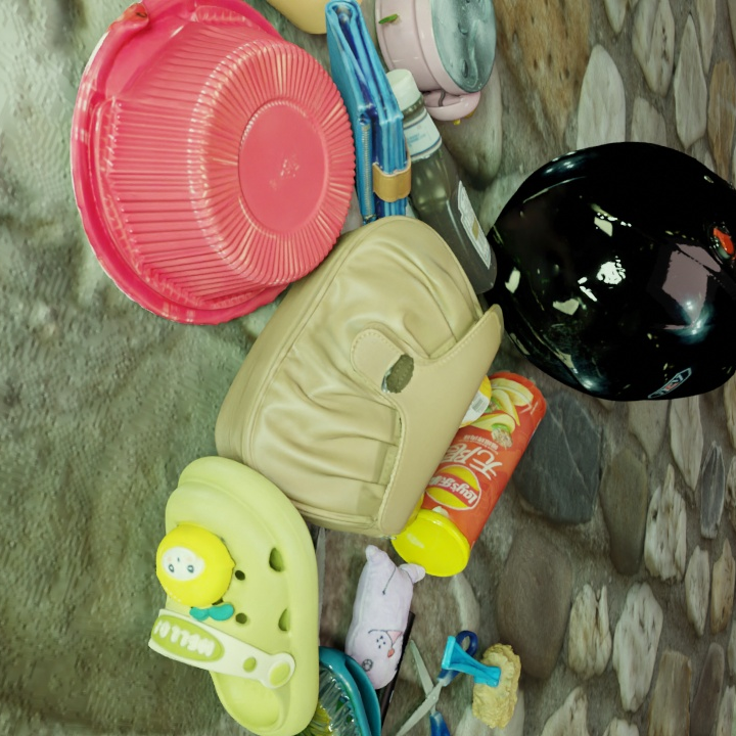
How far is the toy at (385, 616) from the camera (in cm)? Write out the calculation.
Edge pixels: (411, 563), (373, 687)
Real size across the view ≈ 10.3 cm
Size in the image = √((411 − 373)² + (687 − 563)²) = 130 px
Focal length ≈ 940 px
Depth = focal length × real size / size in the image = 940 × 10.3 / 130 = 74.5 cm
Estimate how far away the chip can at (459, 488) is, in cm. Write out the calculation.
Edge pixels: (530, 380), (420, 566)
Real size across the view ≈ 19.5 cm
Size in the image = √((530 − 420)² + (566 − 380)²) = 216 px
Depth = focal length × real size / size in the image = 940 × 19.5 / 216 = 84.9 cm
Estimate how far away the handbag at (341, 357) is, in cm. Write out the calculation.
Edge pixels: (439, 234), (293, 504)
Real size across the view ≈ 19.8 cm
Size in the image = √((439 − 293)² + (504 − 234)²) = 307 px
Depth = focal length × real size / size in the image = 940 × 19.8 / 307 = 60.6 cm
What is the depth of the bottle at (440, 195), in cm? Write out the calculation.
Edge pixels: (386, 75), (486, 292)
Real size across the view ≈ 19.9 cm
Size in the image = √((486 − 386)² + (292 − 75)²) = 239 px
Depth = focal length × real size / size in the image = 940 × 19.9 / 239 = 78.3 cm
